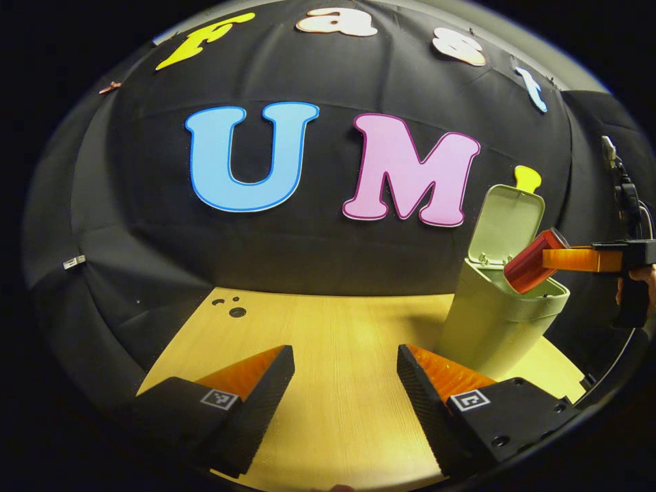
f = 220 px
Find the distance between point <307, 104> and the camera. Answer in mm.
about 383 mm
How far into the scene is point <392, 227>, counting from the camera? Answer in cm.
about 56.3 cm
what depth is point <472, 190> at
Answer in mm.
about 507 mm
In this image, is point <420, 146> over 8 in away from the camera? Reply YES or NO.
YES
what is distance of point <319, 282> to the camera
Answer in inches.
about 25.7 in
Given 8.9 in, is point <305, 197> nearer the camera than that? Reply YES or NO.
NO
